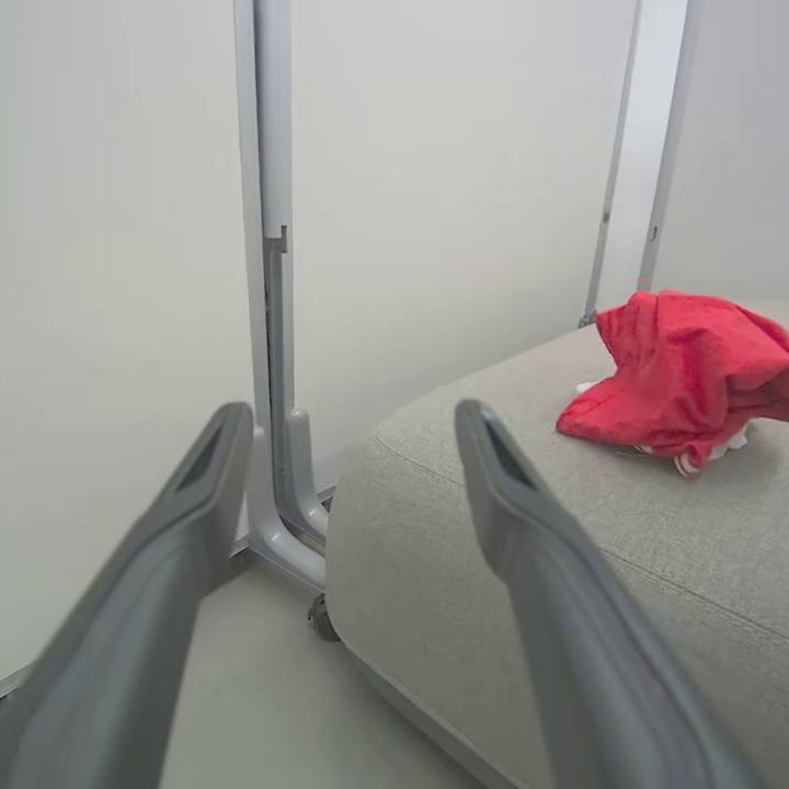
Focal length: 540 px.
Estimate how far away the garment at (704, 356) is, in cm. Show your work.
True size: about 12.0 cm
Edge pixels: (672, 457), (723, 299)
Size in pixels = sqrt((723 - 672)^2 + (457 - 299)^2) = 166 px
Distance = focal length * true size / size in pixels = 540 * 12.0 / 166 = 39.0 cm
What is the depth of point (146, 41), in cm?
49.6
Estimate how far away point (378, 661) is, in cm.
51.0
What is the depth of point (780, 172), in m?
1.13
